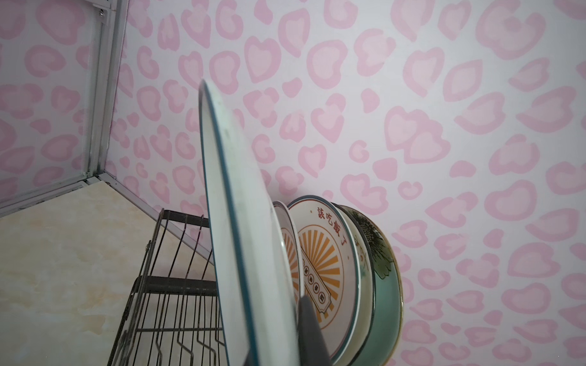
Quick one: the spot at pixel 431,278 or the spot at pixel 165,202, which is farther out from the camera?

The spot at pixel 165,202

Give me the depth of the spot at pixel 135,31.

Approximately 43.7 cm

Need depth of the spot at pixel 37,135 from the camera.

Approximately 43.4 cm

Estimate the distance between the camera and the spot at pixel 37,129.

Approximately 42.9 cm

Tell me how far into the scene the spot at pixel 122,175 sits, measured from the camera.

Approximately 58.5 cm

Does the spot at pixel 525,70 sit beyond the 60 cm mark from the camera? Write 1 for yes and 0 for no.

0

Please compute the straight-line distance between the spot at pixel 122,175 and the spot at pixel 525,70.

Approximately 86.3 cm

